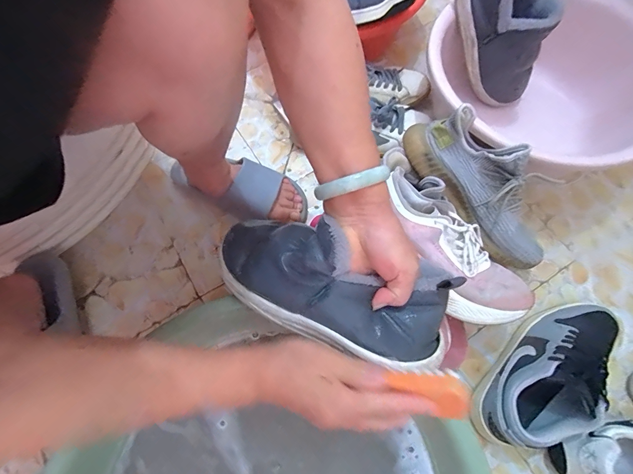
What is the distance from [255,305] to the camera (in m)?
0.35

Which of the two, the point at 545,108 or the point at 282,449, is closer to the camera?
the point at 282,449

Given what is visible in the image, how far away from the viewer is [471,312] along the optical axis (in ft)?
1.39

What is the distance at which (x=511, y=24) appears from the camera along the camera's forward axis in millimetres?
506

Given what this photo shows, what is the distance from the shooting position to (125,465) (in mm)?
390

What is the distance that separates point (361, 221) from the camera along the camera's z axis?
0.987ft

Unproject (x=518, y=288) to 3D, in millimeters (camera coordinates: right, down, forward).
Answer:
(276, 70, 440)

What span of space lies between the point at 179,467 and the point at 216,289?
0.827 ft

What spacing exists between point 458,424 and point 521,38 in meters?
0.58

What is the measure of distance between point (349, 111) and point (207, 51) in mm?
121

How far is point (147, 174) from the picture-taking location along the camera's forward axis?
62.1 centimetres

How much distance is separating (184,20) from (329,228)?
0.19 meters

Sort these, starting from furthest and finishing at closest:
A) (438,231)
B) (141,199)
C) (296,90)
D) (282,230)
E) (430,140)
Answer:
(141,199) > (430,140) > (438,231) > (282,230) > (296,90)

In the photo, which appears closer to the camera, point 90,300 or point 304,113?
point 304,113

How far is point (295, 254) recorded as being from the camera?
12.71 inches

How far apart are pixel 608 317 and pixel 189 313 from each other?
65.1 cm

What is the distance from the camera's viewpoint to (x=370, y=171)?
28.8 centimetres

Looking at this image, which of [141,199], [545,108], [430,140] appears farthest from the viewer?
[545,108]

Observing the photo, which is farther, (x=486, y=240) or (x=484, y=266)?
(x=486, y=240)

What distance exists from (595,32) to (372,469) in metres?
0.78

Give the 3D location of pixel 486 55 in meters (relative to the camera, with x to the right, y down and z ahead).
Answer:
(0.296, -0.316, 0.562)

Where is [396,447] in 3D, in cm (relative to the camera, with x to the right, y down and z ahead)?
(9.7, 25.4, 39.0)

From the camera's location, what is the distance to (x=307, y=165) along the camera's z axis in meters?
0.64
